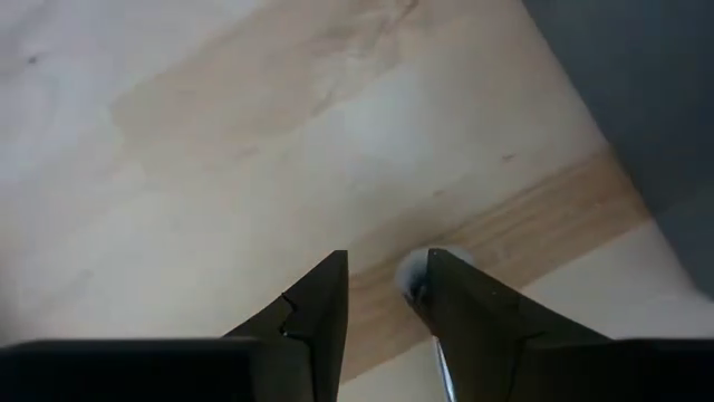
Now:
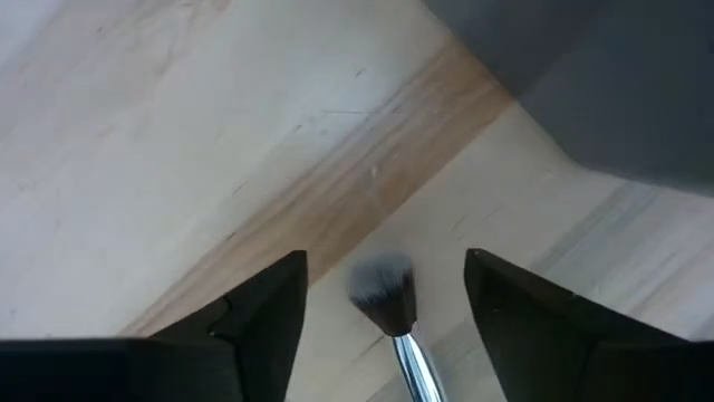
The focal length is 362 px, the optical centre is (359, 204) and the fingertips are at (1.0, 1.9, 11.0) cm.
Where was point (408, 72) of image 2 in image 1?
[556, 168]
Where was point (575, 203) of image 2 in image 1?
[690, 331]
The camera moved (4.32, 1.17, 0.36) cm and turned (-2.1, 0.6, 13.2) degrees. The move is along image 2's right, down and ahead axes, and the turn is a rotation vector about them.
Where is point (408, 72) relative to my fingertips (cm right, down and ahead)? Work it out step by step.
Same point in image 1: (556, 168)
Lens distortion: small
Without the rotation = (556, 168) rotated by (2.1, -0.6, -13.2) degrees = (537, 111)
Shift in x = 537 - 408 = 129 px
Pixels from centre = 537 - 359 = 178 px
Depth = (focal length × move right - pixels from centre × move ahead) / shift = (362 × 4.32 - 178 × 0.36) / 129 = (1563.84 - 64.08) / 129 = 1499.76 / 129 = 11.6 cm
Right of the camera = (x - centre x) × depth / focal length = (408 - 359) × 11.6 / 362 = 1.6 cm
Down from the camera = (y - centre y) × depth / focal length = (72 - 204) × 11.6 / 362 = -4.2 cm
Offset = (right, down, depth) - fingertips = (1.6, -4.2, 11.6) - (1.0, 1.9, 11.0) = (0.6, -6.1, 0.6) cm
If I closed now, would that point be between the fingertips? no
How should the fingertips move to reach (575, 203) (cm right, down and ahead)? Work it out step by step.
Same point in image 1: (690, 331)
Lens distortion: small
Without the rotation = (690, 331) rotated by (2.1, -0.6, -13.2) degrees = (699, 239)
Shift in x = 699 - 575 = 124 px
Pixels from centre = 699 - 359 = 340 px
Depth = (focal length × move right - pixels from centre × move ahead) / shift = (362 × 4.32 - 340 × 0.36) / 124 = (1563.84 - 122.4) / 124 = 1441.44 / 124 = 11.6 cm
Right of the camera = (x - centre x) × depth / focal length = (575 - 359) × 11.6 / 362 = 6.9 cm
Down from the camera = (y - centre y) × depth / focal length = (203 - 204) × 11.6 / 362 = 0.0 cm
Offset = (right, down, depth) - fingertips = (6.9, 0.0, 11.6) - (1.0, 1.9, 11.0) = (5.9, -1.9, 0.6) cm
If I closed now, would that point be between the fingertips? no
